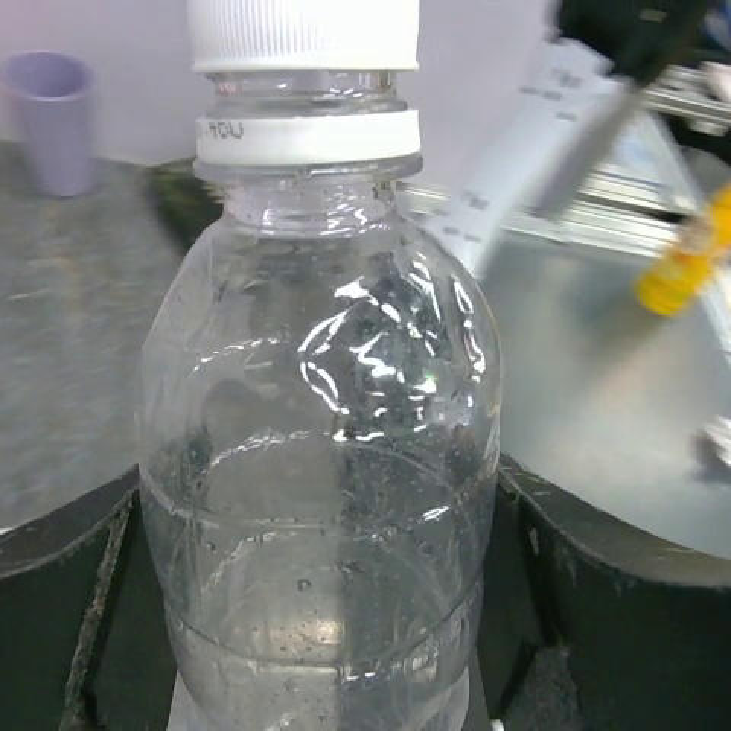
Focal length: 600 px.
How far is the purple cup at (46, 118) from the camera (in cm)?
59.6
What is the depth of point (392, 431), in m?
0.08
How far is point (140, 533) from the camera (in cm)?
9.7
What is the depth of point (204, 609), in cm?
8.5
